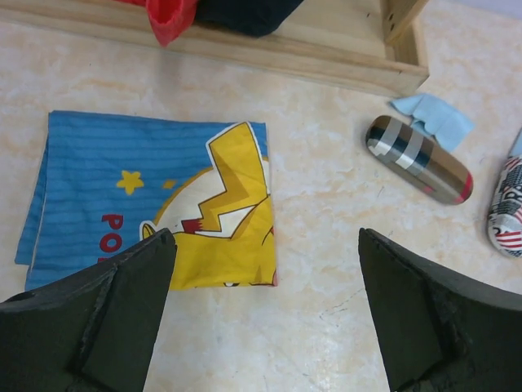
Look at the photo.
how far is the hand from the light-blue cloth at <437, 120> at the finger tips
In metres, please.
Around 0.431 metres to the light-blue cloth at <437, 120>.
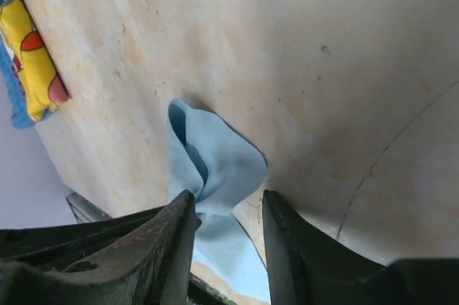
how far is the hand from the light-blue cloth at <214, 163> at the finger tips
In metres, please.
Around 0.023 metres to the light-blue cloth at <214, 163>.
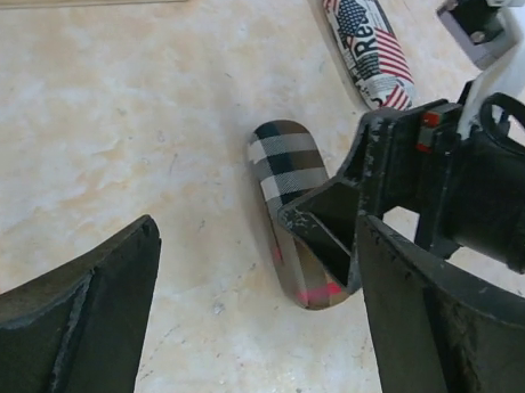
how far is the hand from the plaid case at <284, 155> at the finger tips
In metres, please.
Around 0.215 metres to the plaid case at <284, 155>.
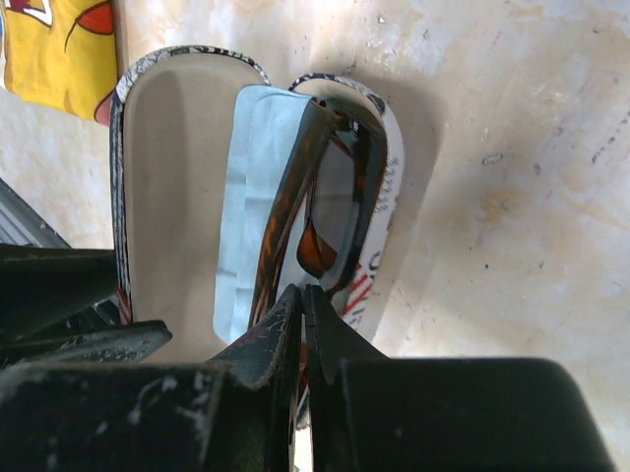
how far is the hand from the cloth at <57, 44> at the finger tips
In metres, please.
Around 0.208 metres to the cloth at <57, 44>.
